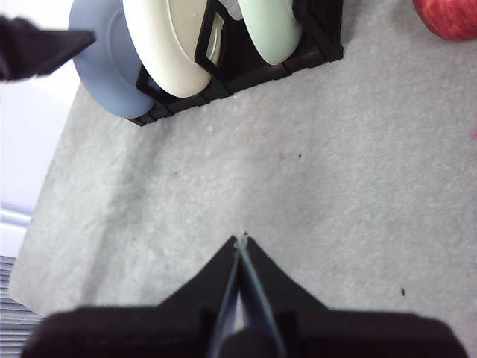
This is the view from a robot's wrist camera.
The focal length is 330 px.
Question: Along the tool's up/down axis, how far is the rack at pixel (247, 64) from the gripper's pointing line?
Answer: Up: 5.1 centimeters.

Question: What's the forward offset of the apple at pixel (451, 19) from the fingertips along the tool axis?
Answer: 17.0 centimeters.

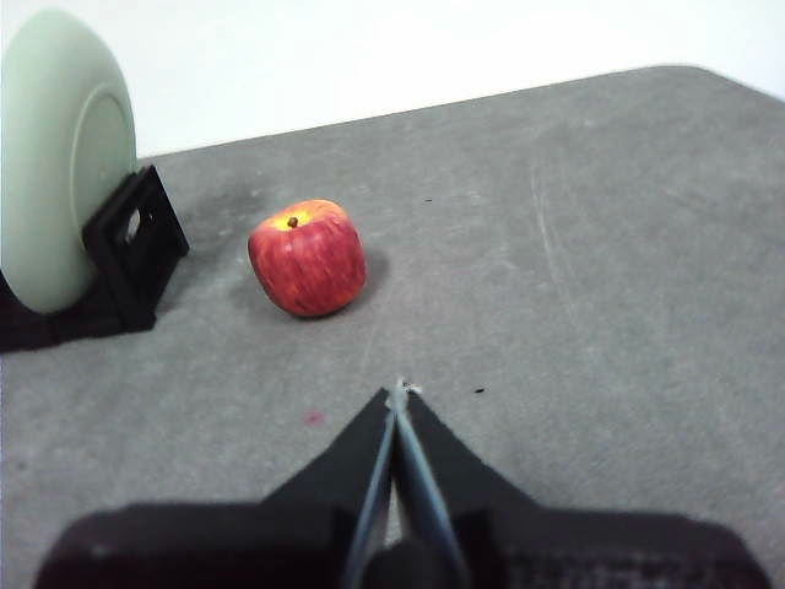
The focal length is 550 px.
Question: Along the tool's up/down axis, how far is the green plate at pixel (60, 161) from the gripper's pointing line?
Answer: Up: 2.7 centimeters.

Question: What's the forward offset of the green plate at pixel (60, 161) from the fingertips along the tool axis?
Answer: 21.4 centimeters.

